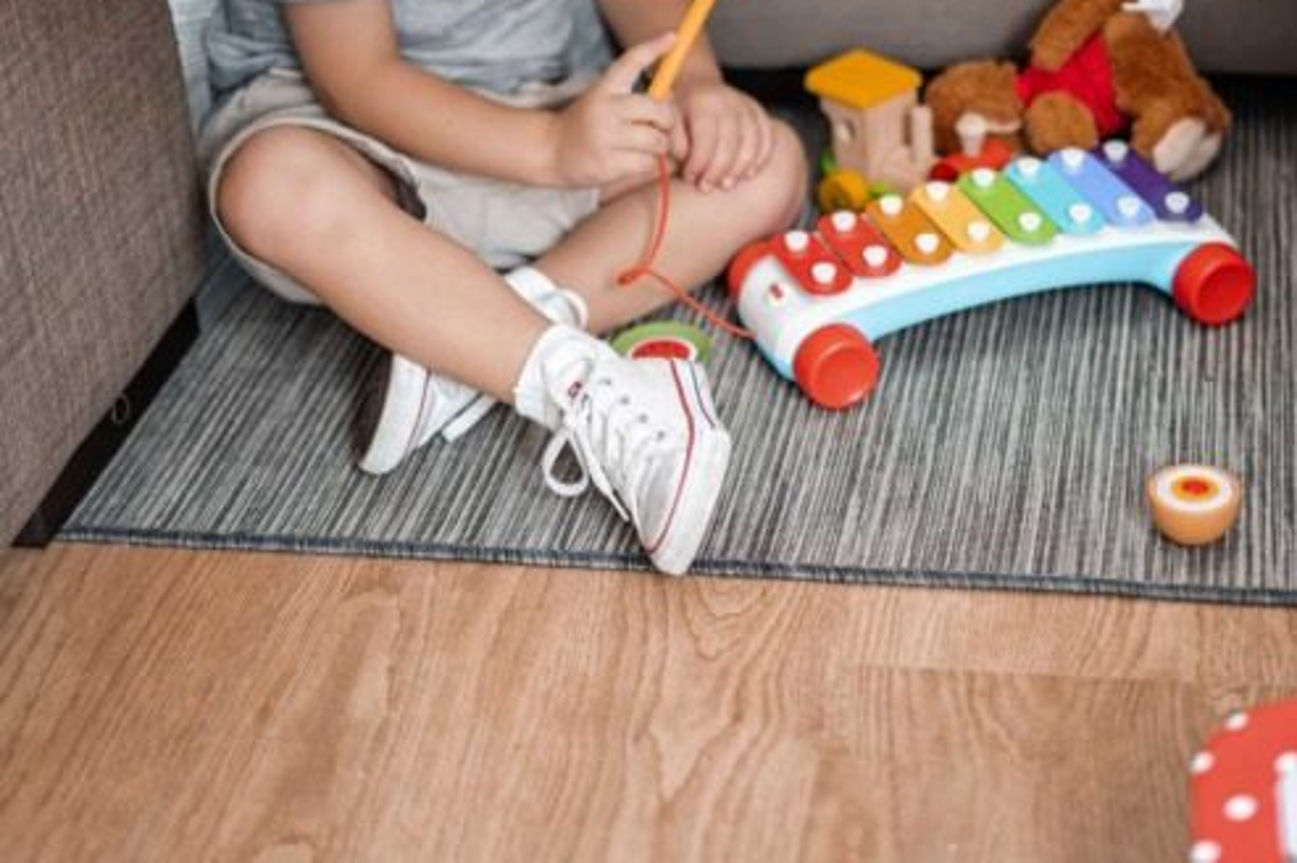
### What's farther from the viewpoint: the white sneaker seen at (637, 443) or the brown teddy bear seen at (1090, 85)?
the brown teddy bear

### So how far away from us is the red cord seen at (656, 251) in this picture?
6.1 feet

### Can you estimate how far the red cord seen at (656, 251) is from the brown teddy bear seen at (1090, 85)?
1.1 feet

